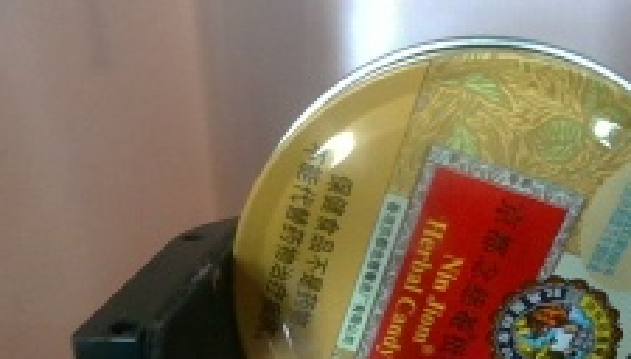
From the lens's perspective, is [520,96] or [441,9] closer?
[520,96]

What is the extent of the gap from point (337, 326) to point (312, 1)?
8.7 cm

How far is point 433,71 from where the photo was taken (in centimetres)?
7.3

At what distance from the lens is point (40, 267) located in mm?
177

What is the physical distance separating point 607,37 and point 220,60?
9.0 centimetres

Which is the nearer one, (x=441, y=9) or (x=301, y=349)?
(x=301, y=349)

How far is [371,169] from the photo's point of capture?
77 mm

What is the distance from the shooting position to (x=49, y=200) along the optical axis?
0.171 meters

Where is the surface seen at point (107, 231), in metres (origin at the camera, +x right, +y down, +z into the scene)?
(-0.054, 0.014, 0.172)

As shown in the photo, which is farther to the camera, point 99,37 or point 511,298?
point 99,37

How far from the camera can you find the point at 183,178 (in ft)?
0.542

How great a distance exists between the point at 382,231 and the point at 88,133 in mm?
109

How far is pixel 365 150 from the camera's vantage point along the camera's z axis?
0.250ft

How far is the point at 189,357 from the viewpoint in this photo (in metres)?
0.074

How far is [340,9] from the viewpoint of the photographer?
5.67 inches

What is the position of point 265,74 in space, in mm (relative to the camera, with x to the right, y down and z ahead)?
(-11, -25, 153)

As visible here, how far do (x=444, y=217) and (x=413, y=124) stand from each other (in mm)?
12

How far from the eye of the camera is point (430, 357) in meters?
0.080

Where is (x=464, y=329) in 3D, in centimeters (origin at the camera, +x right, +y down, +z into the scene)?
(2.0, 2.0, 7.8)

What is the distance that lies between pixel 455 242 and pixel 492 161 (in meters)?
0.011
